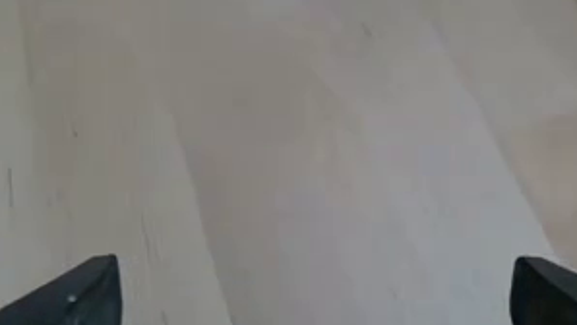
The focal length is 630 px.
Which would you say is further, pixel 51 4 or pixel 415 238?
pixel 51 4

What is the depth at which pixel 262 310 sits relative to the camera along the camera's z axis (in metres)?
0.177

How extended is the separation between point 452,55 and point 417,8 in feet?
0.074

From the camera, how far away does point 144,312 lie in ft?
0.590

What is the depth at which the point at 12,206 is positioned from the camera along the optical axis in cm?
20.1

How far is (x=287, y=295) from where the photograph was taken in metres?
0.178

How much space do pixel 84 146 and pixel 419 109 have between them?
11.1 cm

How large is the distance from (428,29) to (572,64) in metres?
0.046

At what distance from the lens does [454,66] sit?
20.8 centimetres

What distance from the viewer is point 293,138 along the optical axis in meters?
0.202

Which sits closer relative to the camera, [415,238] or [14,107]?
[415,238]

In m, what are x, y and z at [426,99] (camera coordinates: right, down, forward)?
(0.044, -0.020, 0.204)

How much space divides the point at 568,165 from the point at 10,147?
0.588 ft

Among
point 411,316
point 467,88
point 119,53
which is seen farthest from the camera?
point 119,53

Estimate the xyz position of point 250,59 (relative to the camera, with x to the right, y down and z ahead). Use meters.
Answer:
(-0.013, -0.036, 0.218)

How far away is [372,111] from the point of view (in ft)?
0.667

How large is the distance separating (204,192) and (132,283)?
35mm

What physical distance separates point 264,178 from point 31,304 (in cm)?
11.8

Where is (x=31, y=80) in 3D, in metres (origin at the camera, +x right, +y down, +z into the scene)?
(-0.093, -0.030, 0.224)

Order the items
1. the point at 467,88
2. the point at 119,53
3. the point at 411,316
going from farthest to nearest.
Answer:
the point at 119,53
the point at 467,88
the point at 411,316

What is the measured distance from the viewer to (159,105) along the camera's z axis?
0.699 feet

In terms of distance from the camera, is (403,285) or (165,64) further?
(165,64)

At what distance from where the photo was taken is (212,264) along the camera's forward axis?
0.606 ft
